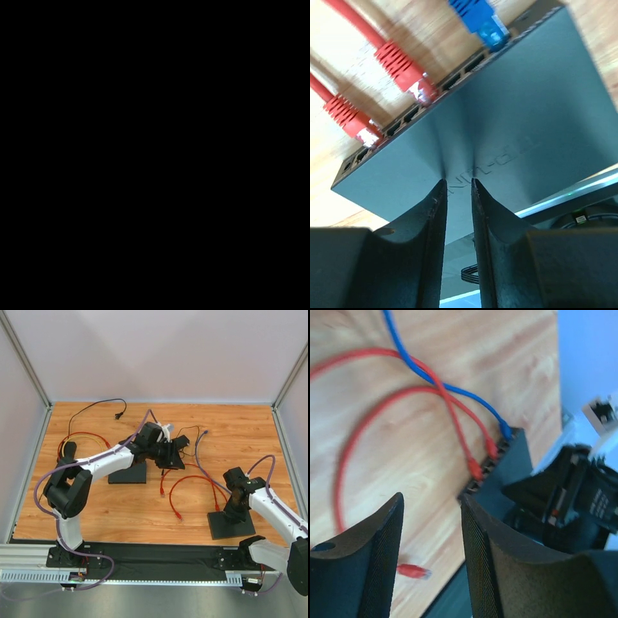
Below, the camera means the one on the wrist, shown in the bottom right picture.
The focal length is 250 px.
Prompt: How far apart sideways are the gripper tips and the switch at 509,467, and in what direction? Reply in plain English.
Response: Something like 11.9 centimetres right.

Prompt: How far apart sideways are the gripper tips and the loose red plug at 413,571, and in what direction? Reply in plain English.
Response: Something like 2.3 centimetres left.

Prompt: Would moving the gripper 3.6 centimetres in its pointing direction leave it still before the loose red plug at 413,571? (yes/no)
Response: no

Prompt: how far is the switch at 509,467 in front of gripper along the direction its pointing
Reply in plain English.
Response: 17.1 centimetres or so.

